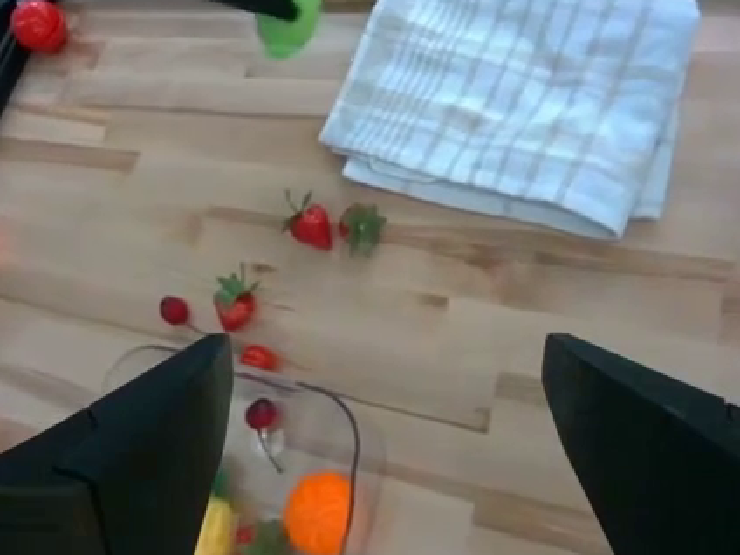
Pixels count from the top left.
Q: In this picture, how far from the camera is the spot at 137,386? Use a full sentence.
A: The spot at 137,386 lies at roughly 7.9 cm from the camera.
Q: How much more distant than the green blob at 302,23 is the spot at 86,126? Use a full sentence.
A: The distance from the camera to the spot at 86,126 exceeds that to the green blob at 302,23 by 15.8 cm.
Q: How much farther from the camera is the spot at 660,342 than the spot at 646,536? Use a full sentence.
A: Depth-wise, the spot at 660,342 exceeds the spot at 646,536 by 29.3 cm.
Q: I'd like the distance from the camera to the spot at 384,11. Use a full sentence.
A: Looking through the camera, the spot at 384,11 is about 46.4 cm away.
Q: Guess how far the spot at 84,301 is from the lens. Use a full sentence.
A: The z-distance from the camera to the spot at 84,301 is 49.6 cm.
